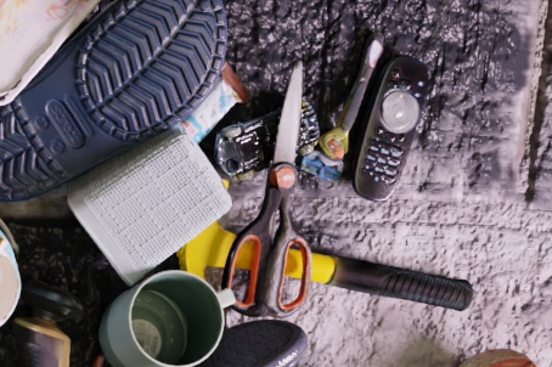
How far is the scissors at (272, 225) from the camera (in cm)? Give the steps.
Edges: (303, 65), (228, 292)
Real size across the view ≈ 21.0 cm
Size in pixels = √((303 − 228)² + (292 − 65)²) = 239 px
Focal length ≈ 1120 px
Distance = focal length × real size / size in pixels = 1120 × 21.0 / 239 = 98.4 cm
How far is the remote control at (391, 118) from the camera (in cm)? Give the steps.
Edges: (408, 55), (372, 200)
Real size across the view ≈ 13.9 cm
Size in pixels = √((408 − 372)² + (200 − 55)²) = 149 px
Distance = focal length × real size / size in pixels = 1120 × 13.9 / 149 = 104.5 cm
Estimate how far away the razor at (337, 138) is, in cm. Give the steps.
Edges: (382, 39), (308, 174)
Real size across the view ≈ 14.2 cm
Size in pixels = √((382 − 308)² + (174 − 39)²) = 154 px
Distance = focal length × real size / size in pixels = 1120 × 14.2 / 154 = 103.3 cm
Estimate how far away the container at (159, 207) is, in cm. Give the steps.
Edges: (93, 242), (207, 157)
Real size across the view ≈ 11.9 cm
Size in pixels = √((207 − 93)² + (242 − 157)²) = 142 px
Distance = focal length × real size / size in pixels = 1120 × 11.9 / 142 = 93.9 cm
